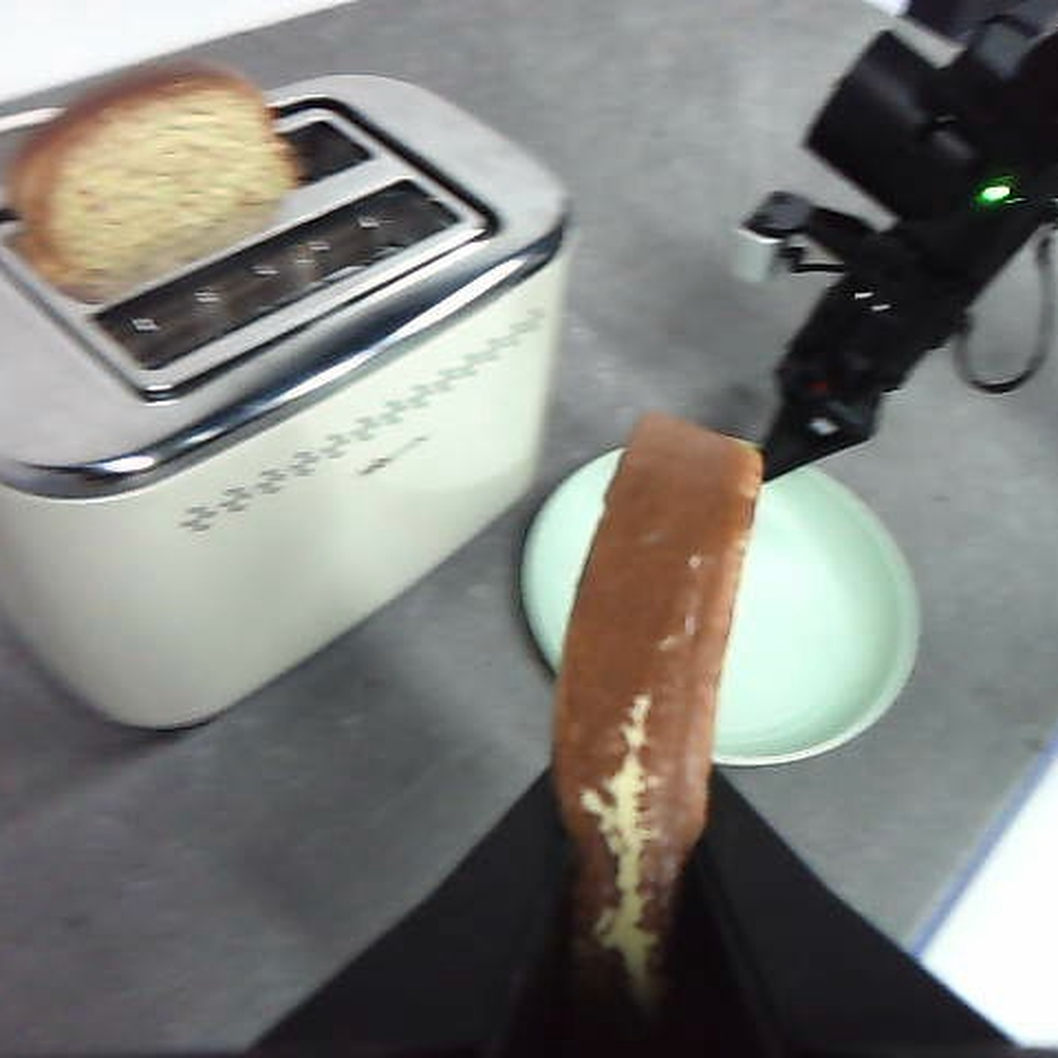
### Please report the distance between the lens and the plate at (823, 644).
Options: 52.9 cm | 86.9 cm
52.9 cm

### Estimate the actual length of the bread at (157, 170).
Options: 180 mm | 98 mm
98 mm

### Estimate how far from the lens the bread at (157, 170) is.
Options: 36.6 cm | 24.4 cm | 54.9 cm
36.6 cm

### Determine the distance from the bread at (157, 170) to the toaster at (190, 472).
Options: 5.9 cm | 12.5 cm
12.5 cm

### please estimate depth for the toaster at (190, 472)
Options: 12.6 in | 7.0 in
12.6 in

